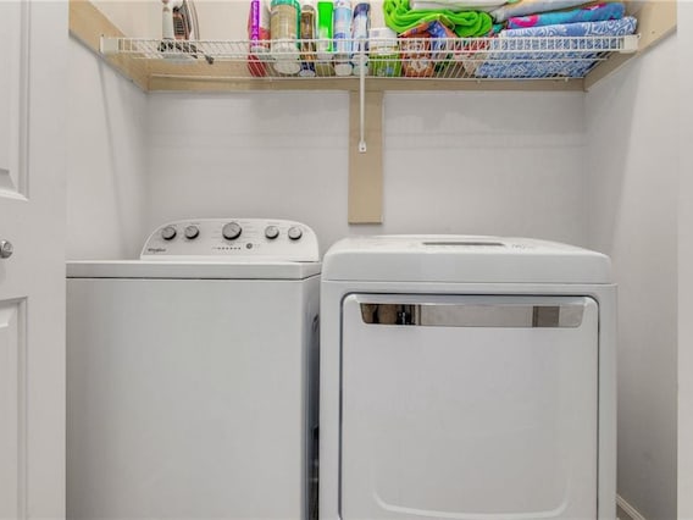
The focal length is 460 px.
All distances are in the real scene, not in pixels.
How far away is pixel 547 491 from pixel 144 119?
180cm

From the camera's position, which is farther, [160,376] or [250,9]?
[250,9]

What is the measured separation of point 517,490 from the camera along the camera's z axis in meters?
1.04

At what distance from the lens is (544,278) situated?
3.35ft

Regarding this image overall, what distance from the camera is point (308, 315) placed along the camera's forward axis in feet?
3.77

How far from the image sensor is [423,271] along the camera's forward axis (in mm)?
1032

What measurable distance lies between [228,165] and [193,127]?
0.66 feet

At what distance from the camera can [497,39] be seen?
1438mm

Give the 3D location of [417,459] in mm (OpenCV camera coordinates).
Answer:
(163, 454, 1044)

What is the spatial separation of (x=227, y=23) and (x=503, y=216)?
131cm

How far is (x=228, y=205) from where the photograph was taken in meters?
1.81

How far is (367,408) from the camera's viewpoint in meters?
1.05

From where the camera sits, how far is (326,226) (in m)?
1.80

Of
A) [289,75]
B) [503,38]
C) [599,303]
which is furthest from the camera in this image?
[289,75]

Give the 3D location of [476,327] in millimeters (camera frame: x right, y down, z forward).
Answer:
(292, 152, 1030)

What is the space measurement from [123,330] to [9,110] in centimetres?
51

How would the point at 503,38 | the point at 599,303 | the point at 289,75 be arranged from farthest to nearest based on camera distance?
the point at 289,75 > the point at 503,38 > the point at 599,303

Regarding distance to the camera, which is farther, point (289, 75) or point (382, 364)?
point (289, 75)

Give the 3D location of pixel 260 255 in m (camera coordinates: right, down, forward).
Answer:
(-0.30, -0.01, 1.58)

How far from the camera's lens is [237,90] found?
1792 mm

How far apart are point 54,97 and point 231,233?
77 cm

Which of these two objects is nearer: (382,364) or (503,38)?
(382,364)

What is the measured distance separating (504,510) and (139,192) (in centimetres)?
157
